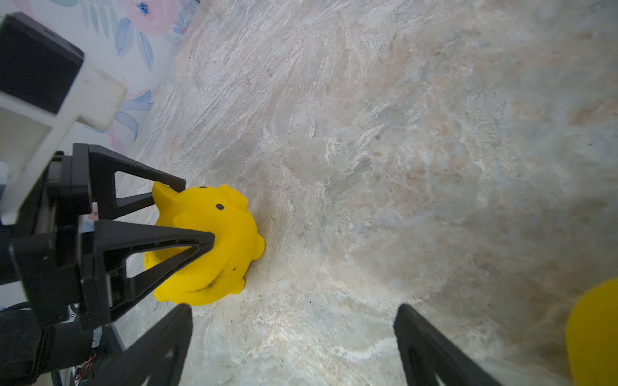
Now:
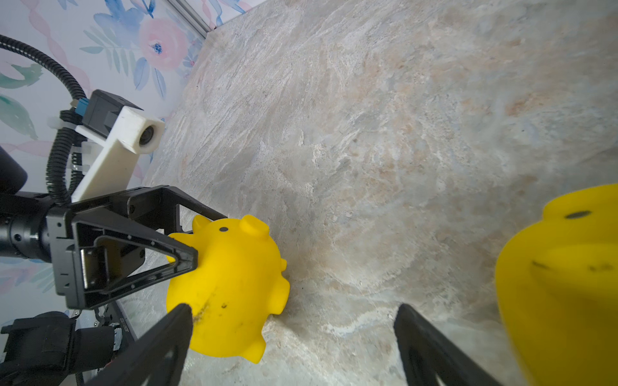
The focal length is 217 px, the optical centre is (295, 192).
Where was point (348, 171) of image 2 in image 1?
[368, 172]
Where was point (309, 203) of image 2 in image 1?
[320, 205]
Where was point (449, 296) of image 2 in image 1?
[488, 331]
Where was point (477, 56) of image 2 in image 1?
[535, 48]
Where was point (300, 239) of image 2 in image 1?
[309, 245]
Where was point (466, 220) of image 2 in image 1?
[513, 245]
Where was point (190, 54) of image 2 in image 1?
[182, 19]
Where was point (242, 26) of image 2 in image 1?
out of view
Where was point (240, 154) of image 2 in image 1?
[239, 140]
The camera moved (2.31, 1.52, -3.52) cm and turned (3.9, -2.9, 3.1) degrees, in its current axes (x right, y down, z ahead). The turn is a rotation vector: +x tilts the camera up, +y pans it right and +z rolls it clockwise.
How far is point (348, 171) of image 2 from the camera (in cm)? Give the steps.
Same point in image 1: (368, 172)
Lens distortion: small
Without the rotation = (368, 172) rotated by (-3.9, 2.9, -3.1) degrees = (379, 182)
Shift in x = 379 - 348 = 31 px
Pixels from centre = 379 - 295 = 84 px
Depth = (focal length · move right - pixels from centre · move ahead) / shift = (217 · 2.31 - 84 · (-3.52)) / 31 = (501.27 - (-295.68)) / 31 = 796.95 / 31 = 25.7 cm
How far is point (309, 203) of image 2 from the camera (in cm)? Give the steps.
Same point in image 1: (320, 205)
Lens distortion: small
Without the rotation = (320, 205) rotated by (-3.9, 2.9, -3.1) degrees = (332, 218)
Shift in x = 332 - 309 = 23 px
Pixels from centre = 332 - 295 = 37 px
Depth = (focal length · move right - pixels from centre · move ahead) / shift = (217 · 2.31 - 37 · (-3.52)) / 23 = (501.27 - (-130.24)) / 23 = 631.51 / 23 = 27.5 cm
